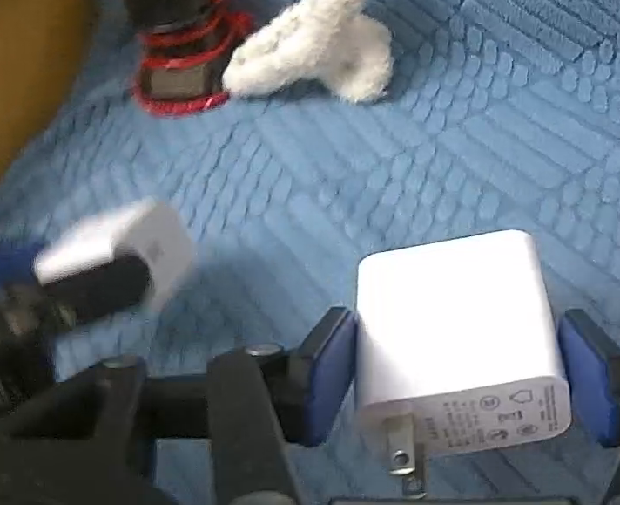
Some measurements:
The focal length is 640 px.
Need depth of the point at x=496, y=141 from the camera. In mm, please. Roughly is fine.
277
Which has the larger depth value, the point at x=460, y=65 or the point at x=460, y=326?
point at x=460, y=65
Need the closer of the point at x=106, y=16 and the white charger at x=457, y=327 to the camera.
white charger at x=457, y=327
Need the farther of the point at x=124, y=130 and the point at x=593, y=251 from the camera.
point at x=124, y=130
